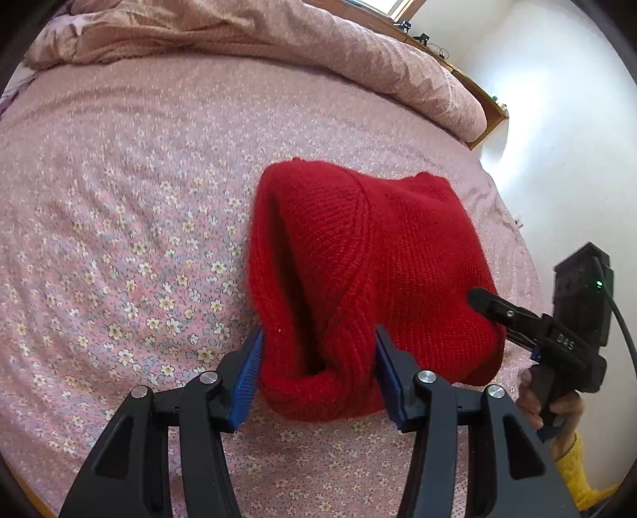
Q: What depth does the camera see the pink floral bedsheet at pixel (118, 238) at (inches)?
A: 5.8 inches
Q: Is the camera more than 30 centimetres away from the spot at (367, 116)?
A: yes
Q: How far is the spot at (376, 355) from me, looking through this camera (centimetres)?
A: 10.1 centimetres
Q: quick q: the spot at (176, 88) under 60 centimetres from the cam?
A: yes
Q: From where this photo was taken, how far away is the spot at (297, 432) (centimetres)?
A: 15.9 centimetres
